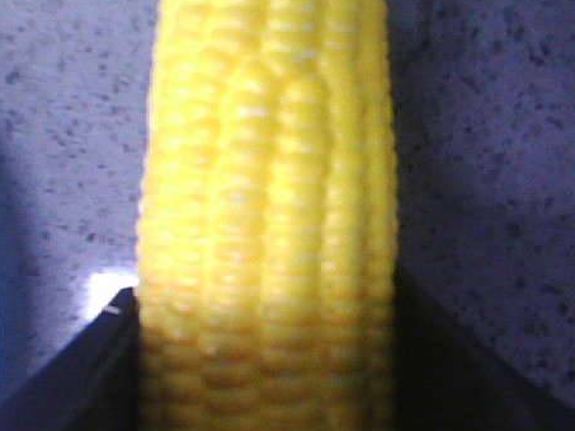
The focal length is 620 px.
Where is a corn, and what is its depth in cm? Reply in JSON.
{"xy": [267, 249], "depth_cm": 9.1}
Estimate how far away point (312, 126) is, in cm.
9.4
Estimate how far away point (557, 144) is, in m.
0.136
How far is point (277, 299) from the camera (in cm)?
8.9
